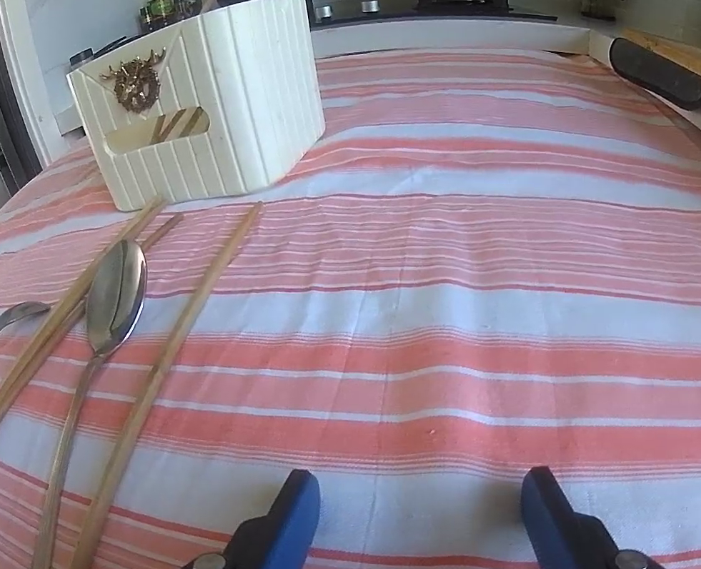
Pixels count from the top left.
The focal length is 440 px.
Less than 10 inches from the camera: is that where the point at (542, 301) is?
Yep.

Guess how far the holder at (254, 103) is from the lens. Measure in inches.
9.9 inches.

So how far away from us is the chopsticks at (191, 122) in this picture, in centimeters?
25.5 centimeters.

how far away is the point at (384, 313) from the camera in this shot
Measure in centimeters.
17.3 centimeters.

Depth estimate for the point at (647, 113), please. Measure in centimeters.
34.9 centimeters.

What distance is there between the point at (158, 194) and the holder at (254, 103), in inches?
4.0 inches.

